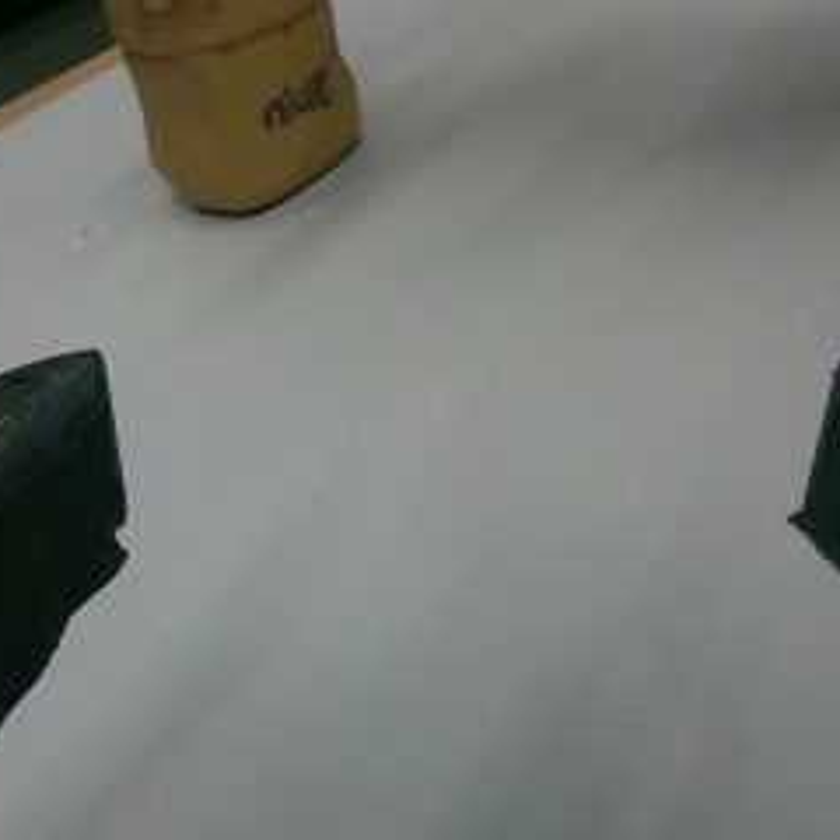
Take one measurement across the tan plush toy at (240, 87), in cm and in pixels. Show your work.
Real size ≈ 7.5 cm
Opposite edges: (144, 117), (342, 57)
Size in pixels = √((342 − 144)² + (117 − 57)²) = 207 px
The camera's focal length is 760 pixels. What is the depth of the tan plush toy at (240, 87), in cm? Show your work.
Distance from the camera = focal length × real size / size in pixels = 760 × 7.5 / 207 = 27.5 cm
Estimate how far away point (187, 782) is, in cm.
14.0
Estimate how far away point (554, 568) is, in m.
0.158
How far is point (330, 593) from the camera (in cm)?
16.3
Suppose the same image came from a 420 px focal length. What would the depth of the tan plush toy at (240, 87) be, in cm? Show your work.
Distance from the camera = focal length × real size / size in pixels = 420 × 7.5 / 207 = 15.2 cm
